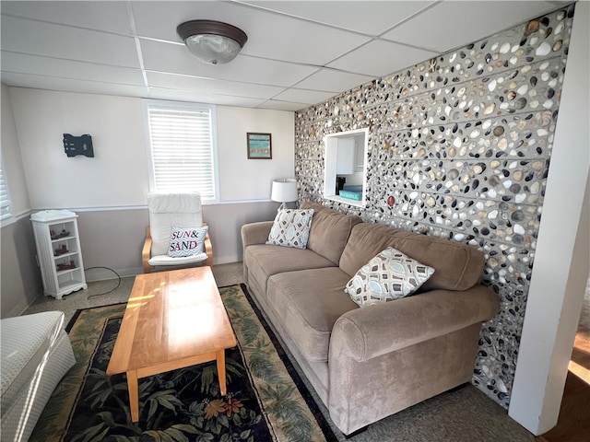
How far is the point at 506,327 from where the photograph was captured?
64.6 inches

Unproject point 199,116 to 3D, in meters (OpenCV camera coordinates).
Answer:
(-1.24, -1.36, 3.62)

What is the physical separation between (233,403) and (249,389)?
0.13m

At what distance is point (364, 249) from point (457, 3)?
62.7 inches

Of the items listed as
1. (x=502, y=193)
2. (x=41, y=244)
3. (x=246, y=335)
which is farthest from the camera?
(x=41, y=244)

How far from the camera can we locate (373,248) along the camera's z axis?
7.23ft

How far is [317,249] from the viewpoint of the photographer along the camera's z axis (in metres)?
2.86

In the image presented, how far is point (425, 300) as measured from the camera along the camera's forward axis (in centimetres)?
152

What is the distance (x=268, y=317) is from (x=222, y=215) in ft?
6.14

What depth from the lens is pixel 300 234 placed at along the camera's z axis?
3.03 m

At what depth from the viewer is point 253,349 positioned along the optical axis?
7.06ft

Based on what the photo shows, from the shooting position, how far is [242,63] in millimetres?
2107

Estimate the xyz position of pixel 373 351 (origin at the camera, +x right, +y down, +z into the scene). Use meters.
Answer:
(0.37, 0.61, 1.30)

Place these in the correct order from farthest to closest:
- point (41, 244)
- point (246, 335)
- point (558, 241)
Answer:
1. point (41, 244)
2. point (246, 335)
3. point (558, 241)

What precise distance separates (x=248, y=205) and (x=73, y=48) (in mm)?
2517

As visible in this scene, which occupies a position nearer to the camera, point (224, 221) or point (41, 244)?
point (41, 244)

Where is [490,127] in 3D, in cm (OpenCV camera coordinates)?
(117, -56, 166)

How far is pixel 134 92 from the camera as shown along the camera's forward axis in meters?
3.02

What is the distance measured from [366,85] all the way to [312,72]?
2.07 ft

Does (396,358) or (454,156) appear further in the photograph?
(454,156)

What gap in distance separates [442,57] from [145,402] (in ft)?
9.63

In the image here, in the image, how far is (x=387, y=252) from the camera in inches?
75.4
